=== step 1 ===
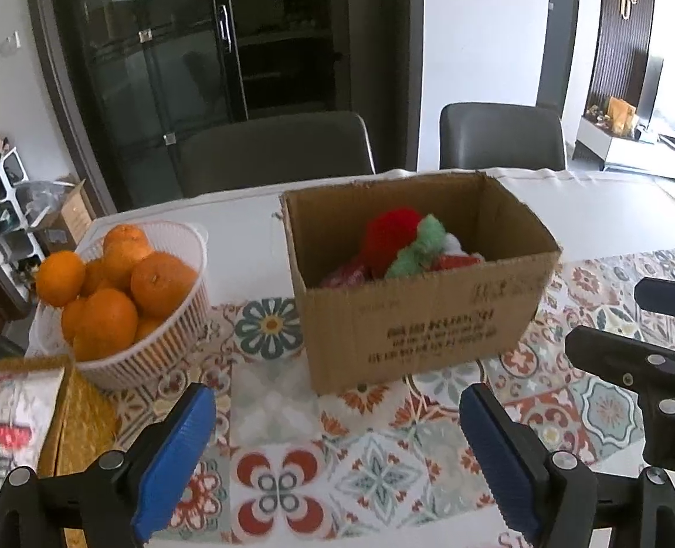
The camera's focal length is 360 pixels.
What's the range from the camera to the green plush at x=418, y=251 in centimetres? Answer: about 32.0 cm
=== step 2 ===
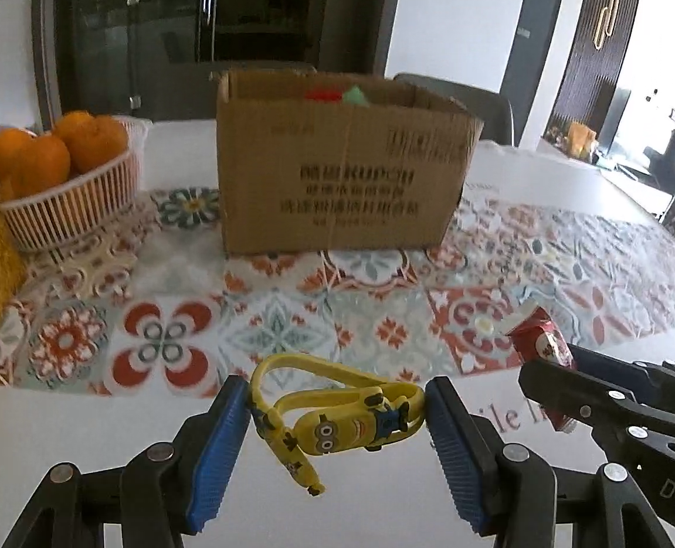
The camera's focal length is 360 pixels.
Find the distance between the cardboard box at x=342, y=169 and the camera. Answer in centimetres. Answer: about 29.9 cm
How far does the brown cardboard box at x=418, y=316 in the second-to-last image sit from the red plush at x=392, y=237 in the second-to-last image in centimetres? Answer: about 8.6 cm
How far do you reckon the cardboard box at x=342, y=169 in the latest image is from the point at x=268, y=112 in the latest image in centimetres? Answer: about 8.1 cm
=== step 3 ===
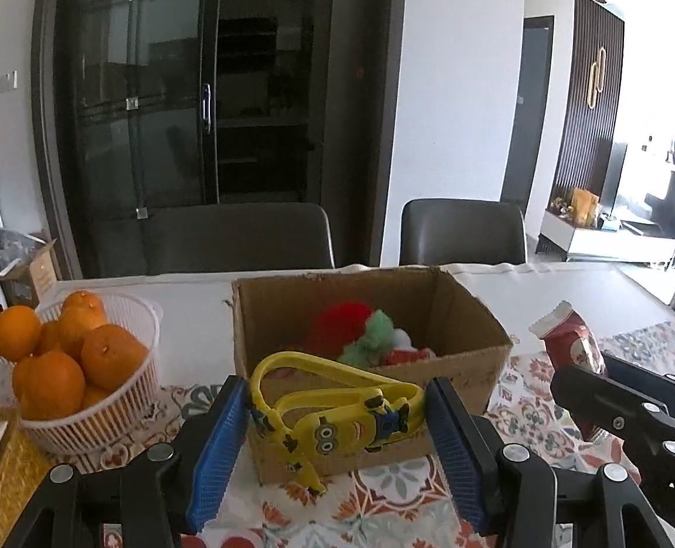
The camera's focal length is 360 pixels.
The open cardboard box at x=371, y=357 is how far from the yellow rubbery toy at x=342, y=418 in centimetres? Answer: about 22.9 cm
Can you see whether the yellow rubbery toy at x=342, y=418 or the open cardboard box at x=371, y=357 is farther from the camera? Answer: the open cardboard box
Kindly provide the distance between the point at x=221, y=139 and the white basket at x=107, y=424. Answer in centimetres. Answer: about 150.0 cm
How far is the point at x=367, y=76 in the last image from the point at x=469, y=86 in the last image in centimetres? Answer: about 45.5 cm
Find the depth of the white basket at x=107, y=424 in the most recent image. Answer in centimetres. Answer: about 30.0 cm
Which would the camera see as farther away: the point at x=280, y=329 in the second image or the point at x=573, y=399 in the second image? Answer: the point at x=280, y=329 in the second image
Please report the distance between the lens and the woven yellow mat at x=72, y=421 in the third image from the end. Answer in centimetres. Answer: about 25.1 cm
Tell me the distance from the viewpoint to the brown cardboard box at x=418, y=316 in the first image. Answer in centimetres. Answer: about 28.8 cm
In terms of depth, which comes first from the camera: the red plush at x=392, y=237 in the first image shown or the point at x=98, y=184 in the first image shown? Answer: the red plush at x=392, y=237 in the first image shown
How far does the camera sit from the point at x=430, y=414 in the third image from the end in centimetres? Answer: about 33.4 cm
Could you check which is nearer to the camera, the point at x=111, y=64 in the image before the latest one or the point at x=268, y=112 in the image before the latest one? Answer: the point at x=268, y=112 in the image before the latest one
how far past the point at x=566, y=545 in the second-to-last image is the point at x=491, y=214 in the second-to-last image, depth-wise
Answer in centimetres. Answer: about 32.1 cm
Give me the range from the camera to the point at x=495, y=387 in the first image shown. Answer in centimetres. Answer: about 34.8 cm
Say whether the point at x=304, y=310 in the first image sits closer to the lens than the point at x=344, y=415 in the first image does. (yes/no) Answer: yes
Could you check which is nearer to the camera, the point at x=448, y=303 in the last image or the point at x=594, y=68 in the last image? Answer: the point at x=448, y=303 in the last image
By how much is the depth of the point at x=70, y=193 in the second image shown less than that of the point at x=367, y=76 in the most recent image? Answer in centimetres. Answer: 116.8 cm
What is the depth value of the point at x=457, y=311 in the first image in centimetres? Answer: about 29.6 cm
